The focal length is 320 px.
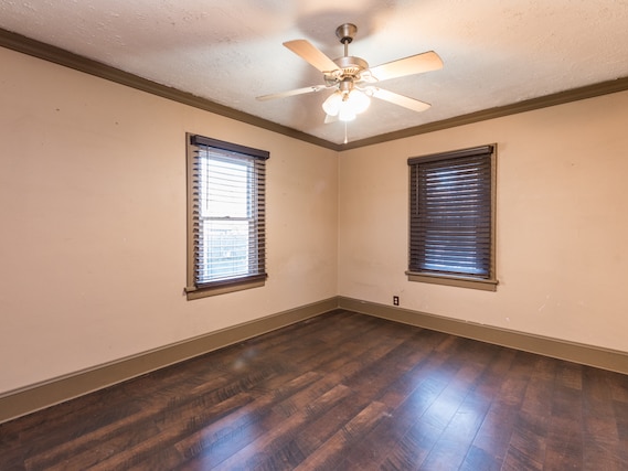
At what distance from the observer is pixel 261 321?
357 cm

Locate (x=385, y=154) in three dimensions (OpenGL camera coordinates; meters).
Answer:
(0.92, 1.05, -4.20)

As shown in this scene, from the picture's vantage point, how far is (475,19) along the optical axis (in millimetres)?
1936

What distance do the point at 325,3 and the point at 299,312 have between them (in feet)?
10.7

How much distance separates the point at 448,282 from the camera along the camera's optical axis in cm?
371

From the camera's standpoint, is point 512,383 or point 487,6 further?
point 512,383

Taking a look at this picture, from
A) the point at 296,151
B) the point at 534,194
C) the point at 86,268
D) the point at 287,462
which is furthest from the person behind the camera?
the point at 296,151

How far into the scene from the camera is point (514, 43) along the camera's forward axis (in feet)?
7.24

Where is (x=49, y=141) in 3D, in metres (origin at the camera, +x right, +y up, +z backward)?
(-1.81, 0.64, -2.09)

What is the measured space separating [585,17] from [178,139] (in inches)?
116

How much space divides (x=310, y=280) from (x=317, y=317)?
1.64 ft

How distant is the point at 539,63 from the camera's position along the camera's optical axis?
2.48m

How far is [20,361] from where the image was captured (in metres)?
1.97

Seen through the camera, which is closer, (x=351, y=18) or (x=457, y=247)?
(x=351, y=18)

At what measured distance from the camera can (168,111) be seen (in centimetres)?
274

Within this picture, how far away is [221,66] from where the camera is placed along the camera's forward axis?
2.40 meters

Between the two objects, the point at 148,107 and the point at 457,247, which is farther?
the point at 457,247

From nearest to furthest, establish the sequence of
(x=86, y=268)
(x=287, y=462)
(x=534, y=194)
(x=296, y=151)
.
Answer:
(x=287, y=462) < (x=86, y=268) < (x=534, y=194) < (x=296, y=151)

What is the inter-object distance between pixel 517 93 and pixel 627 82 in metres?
0.76

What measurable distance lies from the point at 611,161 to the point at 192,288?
3819 mm

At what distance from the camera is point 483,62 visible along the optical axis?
244 cm

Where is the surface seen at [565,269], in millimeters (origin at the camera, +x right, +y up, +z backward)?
(2298, -314, -3048)

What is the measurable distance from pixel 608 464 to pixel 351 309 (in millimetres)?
3018
